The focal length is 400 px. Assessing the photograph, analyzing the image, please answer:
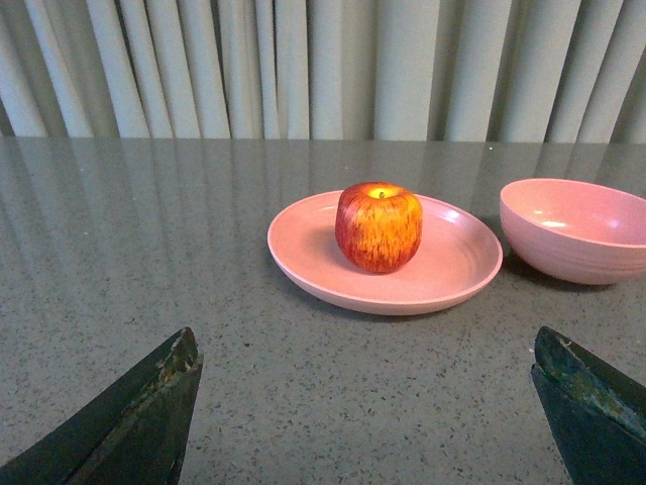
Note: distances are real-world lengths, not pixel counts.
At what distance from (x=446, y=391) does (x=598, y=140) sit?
0.70 metres

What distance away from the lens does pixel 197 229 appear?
0.41 metres

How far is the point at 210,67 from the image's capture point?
64.5cm

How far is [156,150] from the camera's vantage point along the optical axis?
0.64m

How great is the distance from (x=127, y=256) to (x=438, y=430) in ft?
0.97

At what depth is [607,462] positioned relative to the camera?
0.08 m

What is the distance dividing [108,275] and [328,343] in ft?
0.65

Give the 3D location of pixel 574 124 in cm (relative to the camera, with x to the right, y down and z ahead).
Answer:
(44.5, -21.8, 70.5)

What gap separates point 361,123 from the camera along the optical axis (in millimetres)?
734

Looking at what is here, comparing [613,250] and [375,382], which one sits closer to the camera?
[375,382]

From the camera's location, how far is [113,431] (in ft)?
0.22

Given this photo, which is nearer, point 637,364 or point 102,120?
point 637,364

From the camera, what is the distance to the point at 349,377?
24.3 centimetres

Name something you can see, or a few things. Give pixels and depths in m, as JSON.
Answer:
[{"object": "plate", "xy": [444, 274], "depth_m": 0.334}]

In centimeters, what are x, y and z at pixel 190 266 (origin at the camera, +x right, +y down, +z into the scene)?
(-11.5, 1.5, 34.8)

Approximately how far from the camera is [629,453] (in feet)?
0.23

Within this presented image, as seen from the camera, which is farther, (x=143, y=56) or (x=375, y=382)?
(x=143, y=56)

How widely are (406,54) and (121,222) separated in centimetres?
50.1
